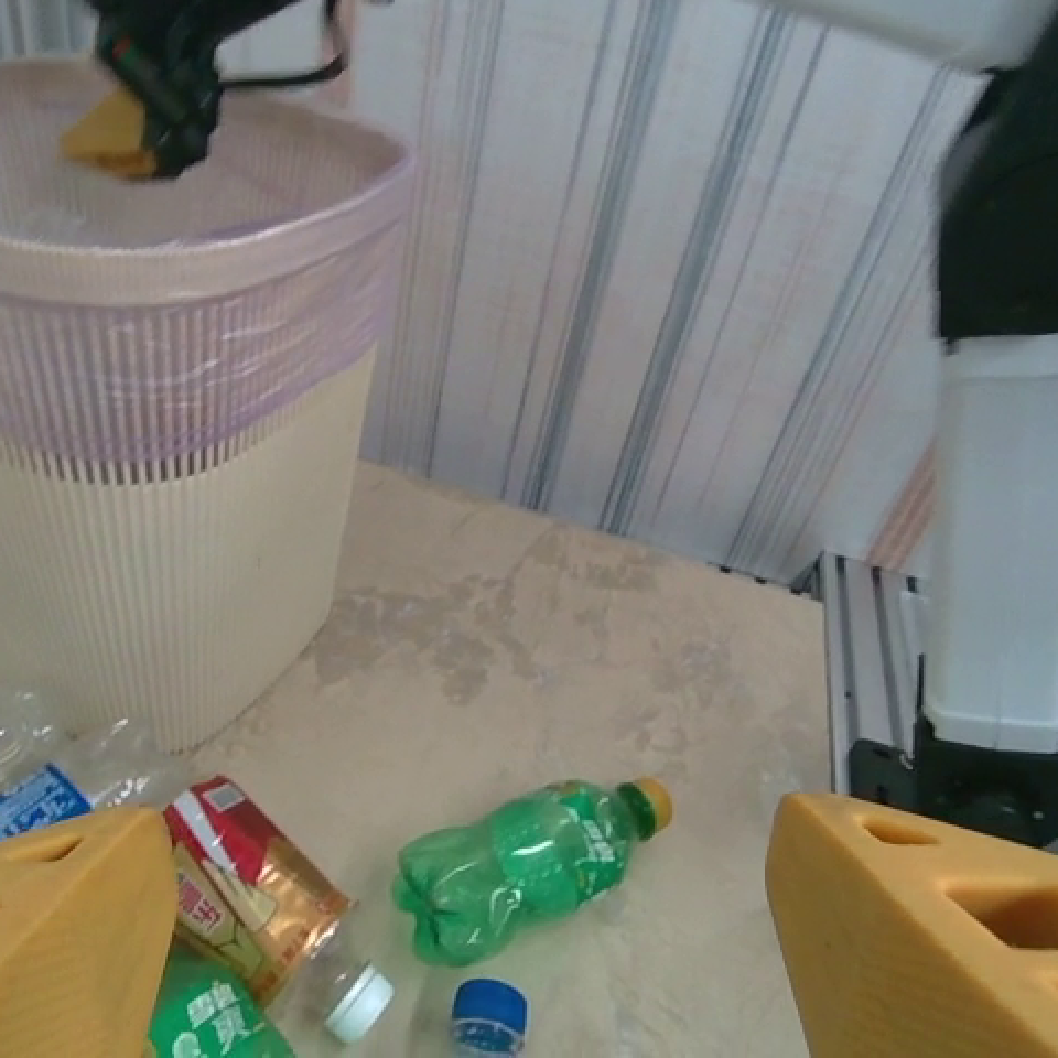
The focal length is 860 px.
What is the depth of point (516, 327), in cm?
71.0
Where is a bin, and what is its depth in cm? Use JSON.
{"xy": [104, 375], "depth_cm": 31.3}
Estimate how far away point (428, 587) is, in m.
0.628
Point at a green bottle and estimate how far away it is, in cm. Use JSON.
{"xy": [545, 854], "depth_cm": 40.7}
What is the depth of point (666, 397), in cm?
70.4
